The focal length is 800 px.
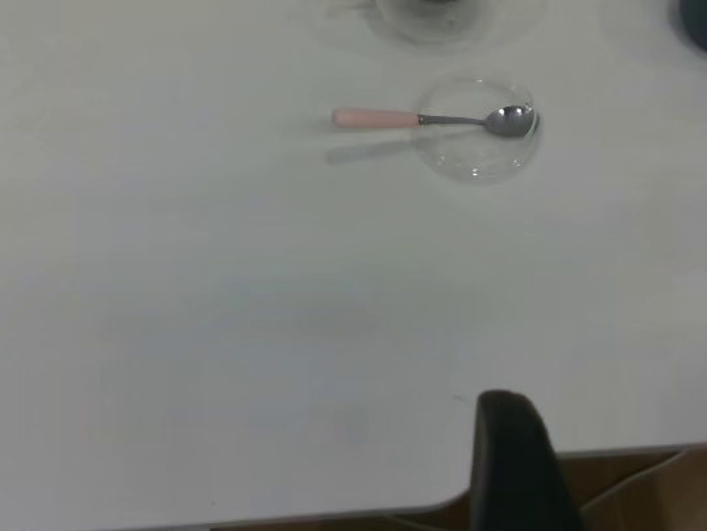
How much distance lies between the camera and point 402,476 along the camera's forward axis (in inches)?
18.16

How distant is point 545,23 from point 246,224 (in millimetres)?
274

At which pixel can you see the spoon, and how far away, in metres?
(433,119), 0.565 metres

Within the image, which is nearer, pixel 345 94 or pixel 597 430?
pixel 597 430

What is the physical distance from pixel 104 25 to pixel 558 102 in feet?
1.107

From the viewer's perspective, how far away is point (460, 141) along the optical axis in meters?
0.559

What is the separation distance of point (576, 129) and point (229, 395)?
0.978 feet

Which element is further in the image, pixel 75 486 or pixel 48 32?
pixel 48 32

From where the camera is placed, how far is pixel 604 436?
1.547ft

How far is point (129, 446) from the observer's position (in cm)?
46.8

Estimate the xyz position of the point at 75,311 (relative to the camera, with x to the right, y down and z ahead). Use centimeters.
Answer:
(-17.3, 2.9, 50.3)

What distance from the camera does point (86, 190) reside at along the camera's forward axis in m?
0.542

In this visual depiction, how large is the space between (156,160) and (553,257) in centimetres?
27.4

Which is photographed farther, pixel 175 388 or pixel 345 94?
pixel 345 94

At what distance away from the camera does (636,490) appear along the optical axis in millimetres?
1203

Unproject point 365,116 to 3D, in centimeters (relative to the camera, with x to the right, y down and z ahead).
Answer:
(0.8, -10.4, 56.4)

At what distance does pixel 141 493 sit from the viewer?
0.457m

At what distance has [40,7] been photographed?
610 mm
